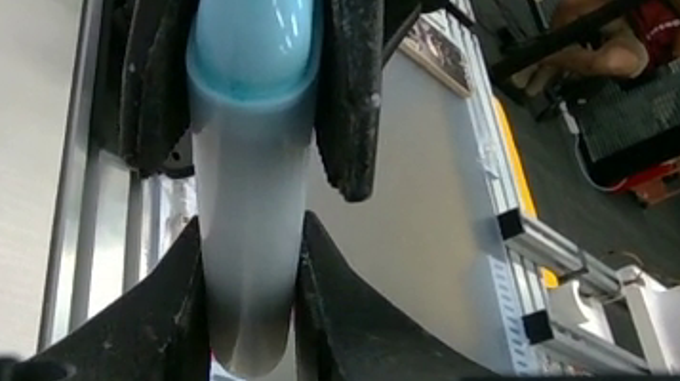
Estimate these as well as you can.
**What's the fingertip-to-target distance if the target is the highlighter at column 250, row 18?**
8.4 cm.

